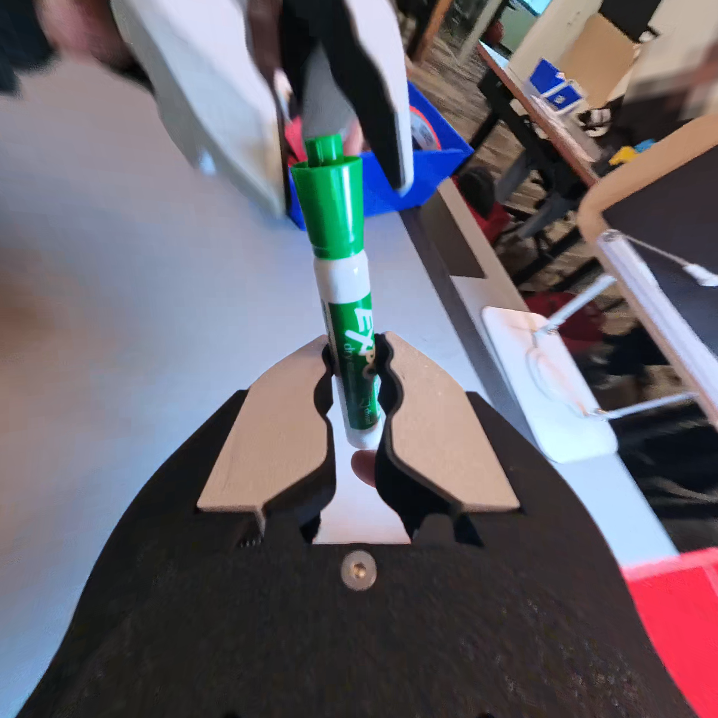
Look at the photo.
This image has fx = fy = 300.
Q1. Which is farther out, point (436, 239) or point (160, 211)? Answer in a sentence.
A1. Between point (436, 239) and point (160, 211), the object deeper in the scene is point (436, 239).

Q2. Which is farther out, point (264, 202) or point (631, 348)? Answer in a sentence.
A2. Between point (264, 202) and point (631, 348), the object deeper in the scene is point (631, 348).

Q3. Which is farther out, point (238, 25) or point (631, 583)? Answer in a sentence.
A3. Between point (238, 25) and point (631, 583), the object deeper in the scene is point (631, 583).

